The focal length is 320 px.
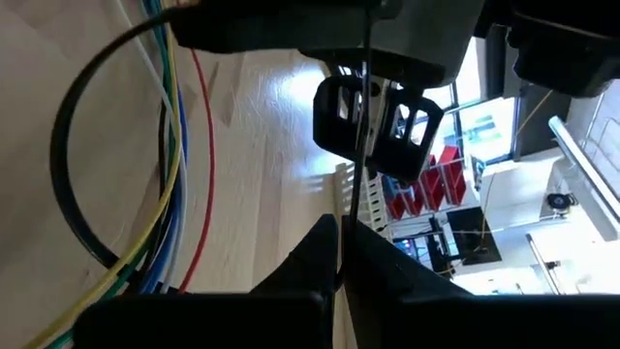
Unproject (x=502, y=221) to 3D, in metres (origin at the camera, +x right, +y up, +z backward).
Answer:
(2.105, -0.509, -3.428)

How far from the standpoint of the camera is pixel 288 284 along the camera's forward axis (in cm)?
6.0

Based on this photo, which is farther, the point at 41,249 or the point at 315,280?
the point at 41,249

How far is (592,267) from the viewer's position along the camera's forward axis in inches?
119.25

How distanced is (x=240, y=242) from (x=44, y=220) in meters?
0.107

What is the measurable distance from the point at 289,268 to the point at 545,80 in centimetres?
11.6

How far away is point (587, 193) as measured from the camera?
3.169 meters

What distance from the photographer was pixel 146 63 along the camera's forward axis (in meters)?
0.160

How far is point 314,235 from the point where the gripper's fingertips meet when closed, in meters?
0.025

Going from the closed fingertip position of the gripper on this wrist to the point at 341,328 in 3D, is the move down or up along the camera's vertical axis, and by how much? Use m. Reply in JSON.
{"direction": "down", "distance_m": 0.129}

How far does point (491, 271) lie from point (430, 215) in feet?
2.735

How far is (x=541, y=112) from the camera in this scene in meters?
3.281

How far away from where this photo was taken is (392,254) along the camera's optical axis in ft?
0.245

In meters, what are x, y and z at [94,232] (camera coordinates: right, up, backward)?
(-0.078, -0.021, -0.112)

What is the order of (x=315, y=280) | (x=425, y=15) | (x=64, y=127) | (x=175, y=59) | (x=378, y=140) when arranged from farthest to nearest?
(x=175, y=59) → (x=378, y=140) → (x=64, y=127) → (x=425, y=15) → (x=315, y=280)

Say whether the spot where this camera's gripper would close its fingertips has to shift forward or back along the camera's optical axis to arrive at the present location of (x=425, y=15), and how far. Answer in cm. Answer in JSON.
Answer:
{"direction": "back", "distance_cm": 2.6}

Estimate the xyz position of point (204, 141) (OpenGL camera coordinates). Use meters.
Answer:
(-0.064, 0.021, -0.189)

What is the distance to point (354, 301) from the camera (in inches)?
3.29

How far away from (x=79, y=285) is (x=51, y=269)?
1.0cm

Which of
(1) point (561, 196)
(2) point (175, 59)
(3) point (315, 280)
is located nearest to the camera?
(3) point (315, 280)

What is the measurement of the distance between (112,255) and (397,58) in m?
0.118

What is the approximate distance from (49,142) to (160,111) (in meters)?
0.061

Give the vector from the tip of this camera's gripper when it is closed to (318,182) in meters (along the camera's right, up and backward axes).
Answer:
(-0.002, 0.010, -0.257)

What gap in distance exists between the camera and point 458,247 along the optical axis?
322.3 centimetres

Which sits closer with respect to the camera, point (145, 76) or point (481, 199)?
point (145, 76)

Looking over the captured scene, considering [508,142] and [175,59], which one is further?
[508,142]

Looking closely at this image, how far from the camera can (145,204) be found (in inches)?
5.37
